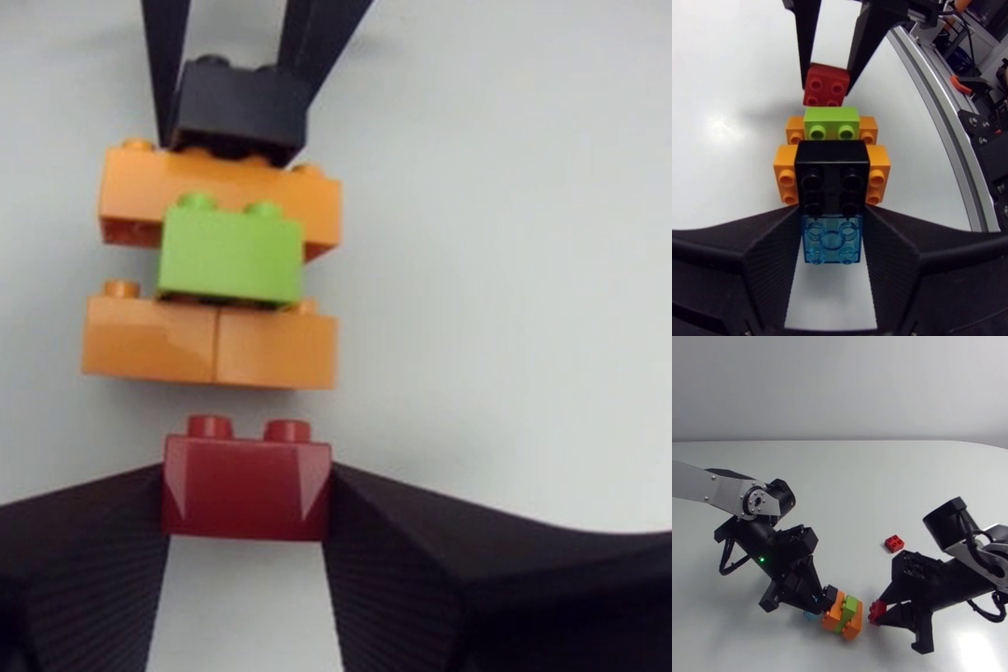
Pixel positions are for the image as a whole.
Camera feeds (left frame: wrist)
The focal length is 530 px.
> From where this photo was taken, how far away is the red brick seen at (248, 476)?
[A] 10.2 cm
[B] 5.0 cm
[A]
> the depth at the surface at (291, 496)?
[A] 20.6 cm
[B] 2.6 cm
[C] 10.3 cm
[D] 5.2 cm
[C]
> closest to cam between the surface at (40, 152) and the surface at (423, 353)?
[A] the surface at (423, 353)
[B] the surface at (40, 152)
[A]
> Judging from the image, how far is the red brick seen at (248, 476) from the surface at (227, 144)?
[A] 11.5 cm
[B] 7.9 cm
[B]
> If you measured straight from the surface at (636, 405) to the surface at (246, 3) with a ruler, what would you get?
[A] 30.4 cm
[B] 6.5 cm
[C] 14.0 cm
[A]
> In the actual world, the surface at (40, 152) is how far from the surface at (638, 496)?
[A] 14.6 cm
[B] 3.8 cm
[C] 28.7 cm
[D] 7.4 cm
[C]
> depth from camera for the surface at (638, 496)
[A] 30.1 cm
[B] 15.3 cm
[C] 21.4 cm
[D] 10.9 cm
[B]
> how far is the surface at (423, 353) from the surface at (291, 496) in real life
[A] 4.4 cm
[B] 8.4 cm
[B]
